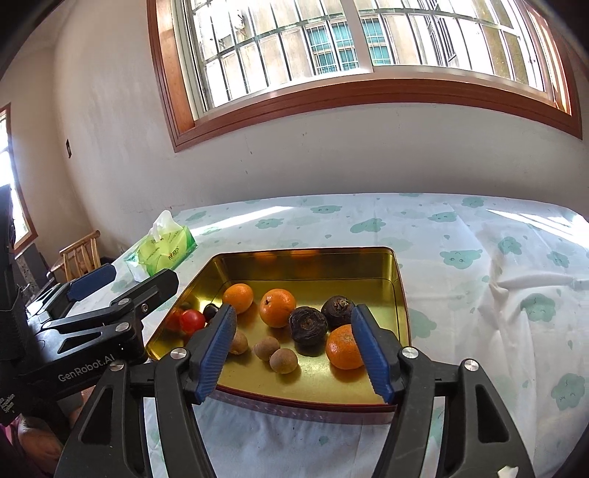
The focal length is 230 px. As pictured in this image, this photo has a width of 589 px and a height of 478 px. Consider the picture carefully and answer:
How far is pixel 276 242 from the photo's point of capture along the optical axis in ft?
1.322

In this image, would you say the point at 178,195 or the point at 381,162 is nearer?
the point at 381,162

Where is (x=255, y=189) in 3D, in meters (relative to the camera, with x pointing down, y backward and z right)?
(-0.209, -0.753, -0.132)

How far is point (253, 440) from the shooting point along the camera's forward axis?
0.438ft

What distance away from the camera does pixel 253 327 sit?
0.245 m

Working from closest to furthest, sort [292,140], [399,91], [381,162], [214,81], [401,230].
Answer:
1. [401,230]
2. [399,91]
3. [381,162]
4. [292,140]
5. [214,81]

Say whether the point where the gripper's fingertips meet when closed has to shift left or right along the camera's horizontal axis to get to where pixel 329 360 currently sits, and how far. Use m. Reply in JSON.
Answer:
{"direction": "right", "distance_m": 0.032}

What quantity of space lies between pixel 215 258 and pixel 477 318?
325 mm

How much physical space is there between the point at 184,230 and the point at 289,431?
1.320 feet

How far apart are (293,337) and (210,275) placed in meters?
0.150

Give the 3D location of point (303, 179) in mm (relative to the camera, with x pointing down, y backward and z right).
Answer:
(-216, -668, 30)

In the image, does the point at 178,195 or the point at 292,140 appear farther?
the point at 178,195

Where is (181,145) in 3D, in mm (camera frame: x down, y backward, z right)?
(-417, -756, -449)

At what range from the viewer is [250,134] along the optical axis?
645 millimetres

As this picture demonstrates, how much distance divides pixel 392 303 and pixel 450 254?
13.5 cm

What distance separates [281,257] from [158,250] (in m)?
0.251

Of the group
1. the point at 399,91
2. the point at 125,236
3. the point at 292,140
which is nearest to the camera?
the point at 399,91

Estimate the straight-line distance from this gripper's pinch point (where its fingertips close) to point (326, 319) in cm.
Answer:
9.9

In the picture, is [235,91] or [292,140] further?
[235,91]

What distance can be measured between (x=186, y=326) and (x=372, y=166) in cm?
57.3

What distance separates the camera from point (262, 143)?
0.649m

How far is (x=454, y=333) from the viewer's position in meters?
0.172

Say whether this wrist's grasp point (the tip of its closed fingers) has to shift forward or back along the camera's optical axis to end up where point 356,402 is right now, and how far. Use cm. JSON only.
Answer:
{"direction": "forward", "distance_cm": 2.1}

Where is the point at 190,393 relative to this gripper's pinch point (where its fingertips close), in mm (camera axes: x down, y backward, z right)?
(10, 72, -34)

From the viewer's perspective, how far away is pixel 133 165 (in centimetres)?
94.0

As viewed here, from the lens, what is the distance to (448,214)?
0.357 m

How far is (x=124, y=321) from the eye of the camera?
82mm
